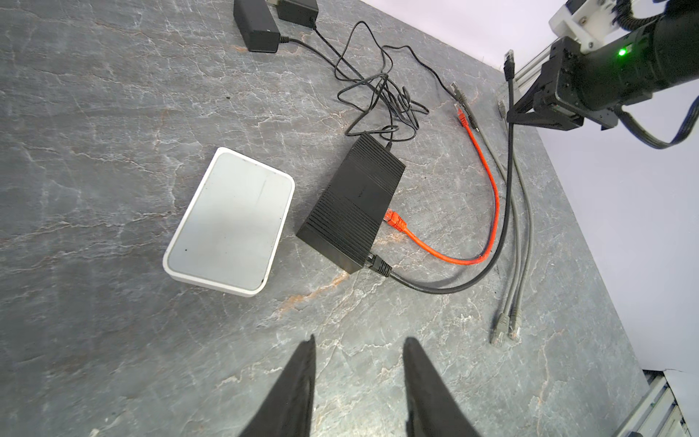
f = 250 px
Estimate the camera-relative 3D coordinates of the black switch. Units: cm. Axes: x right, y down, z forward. (-0.2, -1.0, 24.8)
